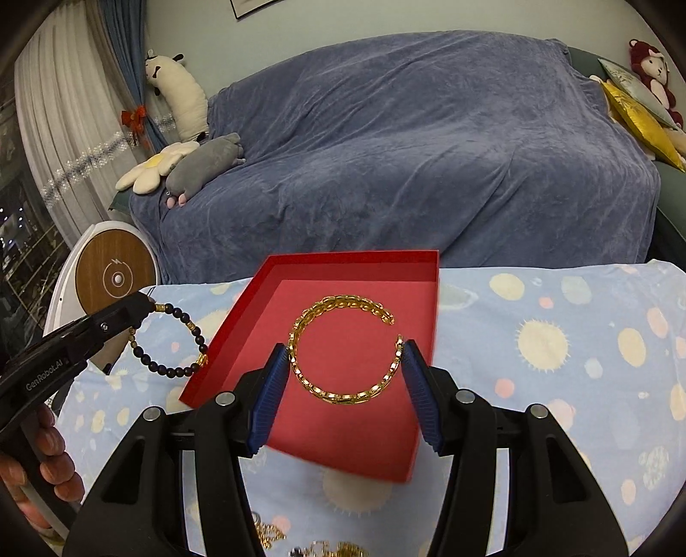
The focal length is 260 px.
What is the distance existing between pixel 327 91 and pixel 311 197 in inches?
22.74

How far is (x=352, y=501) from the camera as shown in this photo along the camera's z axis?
6.32 inches

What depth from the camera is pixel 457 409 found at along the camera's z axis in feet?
0.23

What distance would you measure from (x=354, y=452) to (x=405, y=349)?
14.7 centimetres

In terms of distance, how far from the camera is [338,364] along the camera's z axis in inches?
10.65

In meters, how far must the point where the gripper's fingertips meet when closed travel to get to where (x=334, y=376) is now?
0.15

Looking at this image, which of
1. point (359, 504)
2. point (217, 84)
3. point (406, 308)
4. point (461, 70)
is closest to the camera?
point (359, 504)

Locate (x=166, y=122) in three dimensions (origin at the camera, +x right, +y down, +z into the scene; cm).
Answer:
(-128.1, -112.7, 134.3)

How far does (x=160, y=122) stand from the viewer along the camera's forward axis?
1.30 m

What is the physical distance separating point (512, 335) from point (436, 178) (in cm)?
51.8

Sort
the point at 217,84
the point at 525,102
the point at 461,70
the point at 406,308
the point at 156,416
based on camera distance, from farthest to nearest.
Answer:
the point at 217,84
the point at 461,70
the point at 525,102
the point at 406,308
the point at 156,416

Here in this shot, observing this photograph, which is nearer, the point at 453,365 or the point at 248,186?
the point at 453,365

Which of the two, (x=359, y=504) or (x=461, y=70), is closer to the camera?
(x=359, y=504)

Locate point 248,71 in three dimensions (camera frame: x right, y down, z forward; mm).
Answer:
(-576, -1251, 1153)

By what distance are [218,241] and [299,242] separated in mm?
348

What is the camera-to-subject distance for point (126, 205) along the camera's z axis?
37.32 inches

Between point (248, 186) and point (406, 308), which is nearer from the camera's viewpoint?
point (406, 308)

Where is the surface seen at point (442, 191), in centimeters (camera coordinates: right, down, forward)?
(26.4, -23.0, 64.1)

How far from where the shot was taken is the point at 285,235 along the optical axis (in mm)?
846

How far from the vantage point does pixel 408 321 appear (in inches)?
11.23

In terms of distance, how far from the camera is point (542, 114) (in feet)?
2.11

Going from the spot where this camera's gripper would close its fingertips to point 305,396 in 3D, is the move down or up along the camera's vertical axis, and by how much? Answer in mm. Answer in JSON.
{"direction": "down", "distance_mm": 85}

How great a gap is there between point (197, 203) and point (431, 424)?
1.11 m

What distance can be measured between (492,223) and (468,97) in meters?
0.58

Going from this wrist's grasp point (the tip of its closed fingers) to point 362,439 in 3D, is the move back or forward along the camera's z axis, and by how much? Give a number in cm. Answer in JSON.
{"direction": "forward", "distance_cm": 7.4}

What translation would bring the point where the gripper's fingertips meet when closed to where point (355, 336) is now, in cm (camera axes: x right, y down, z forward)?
(1.2, 2.9, 16.2)

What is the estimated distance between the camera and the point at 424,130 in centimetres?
79.7
